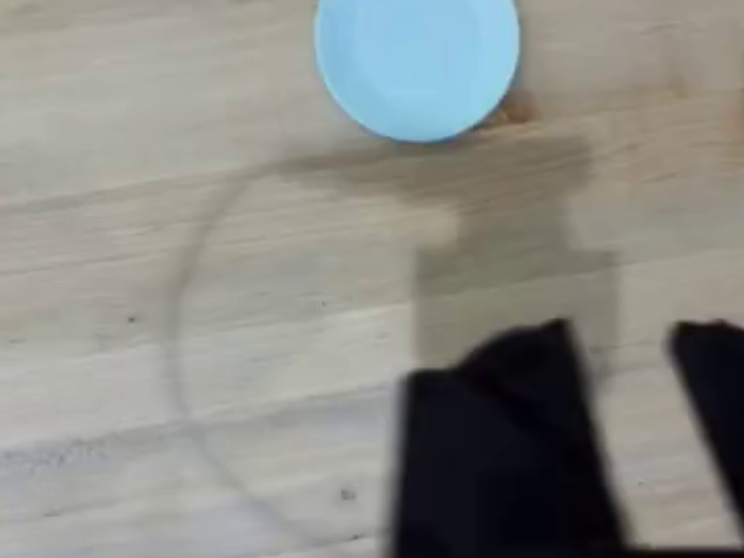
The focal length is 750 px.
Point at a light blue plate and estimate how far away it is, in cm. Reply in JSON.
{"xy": [414, 36], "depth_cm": 42.4}
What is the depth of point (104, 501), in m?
0.444
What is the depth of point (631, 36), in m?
0.436
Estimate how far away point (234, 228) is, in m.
0.434
